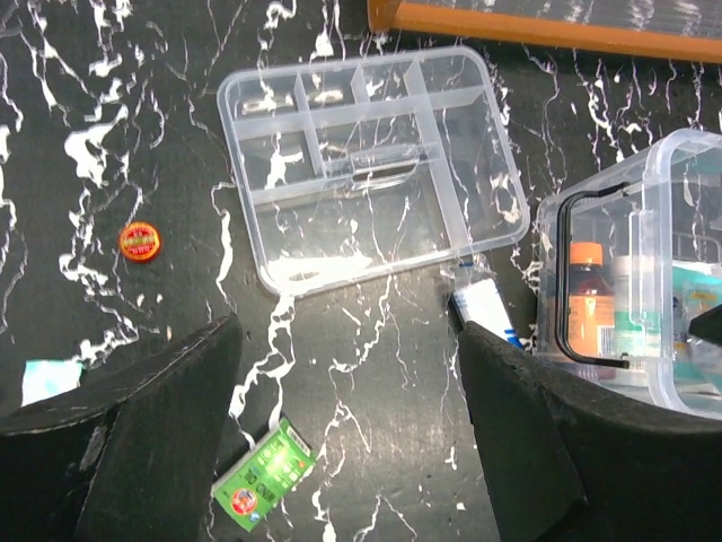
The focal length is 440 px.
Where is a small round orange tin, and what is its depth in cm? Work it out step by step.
Pixel: (139, 239)
Edge pixels: (125, 227), (155, 257)
Apparent size = √((155 - 125)² + (257 - 227)²) = 42 px
Physical size ≈ 2.7 cm
Depth = focal length · physical size / apparent size = 440 · 2.7 / 42 = 28.3 cm
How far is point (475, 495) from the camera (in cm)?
32.1
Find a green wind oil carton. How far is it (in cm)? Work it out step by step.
Pixel: (266, 473)
Edge pixels: (245, 454), (283, 493)
Apparent size = √((283 - 245)² + (493 - 454)²) = 54 px
Physical size ≈ 3.4 cm
Depth = focal length · physical size / apparent size = 440 · 3.4 / 54 = 27.7 cm
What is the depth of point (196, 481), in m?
0.109
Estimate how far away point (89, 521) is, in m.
0.069
